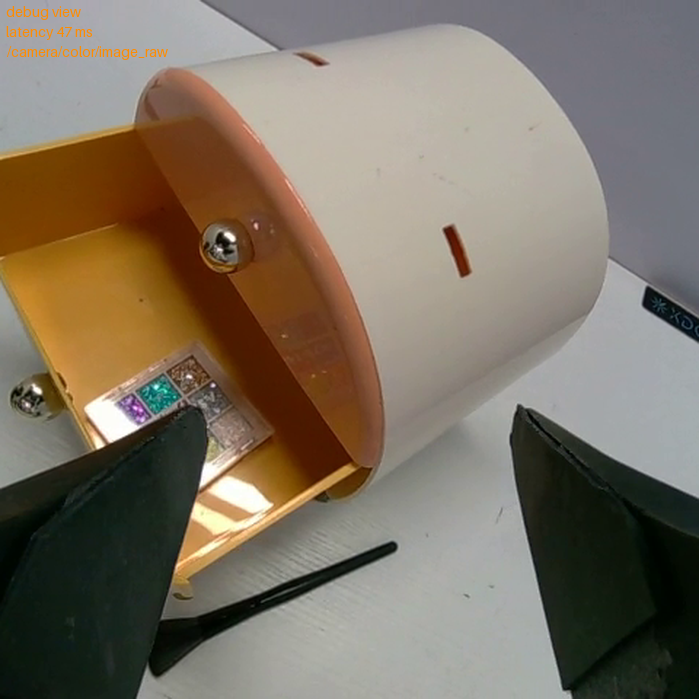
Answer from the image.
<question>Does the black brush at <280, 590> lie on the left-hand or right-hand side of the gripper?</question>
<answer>left</answer>
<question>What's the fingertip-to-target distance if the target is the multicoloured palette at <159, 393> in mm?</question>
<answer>200 mm</answer>
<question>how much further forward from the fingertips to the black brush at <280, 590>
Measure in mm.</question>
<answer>38 mm</answer>
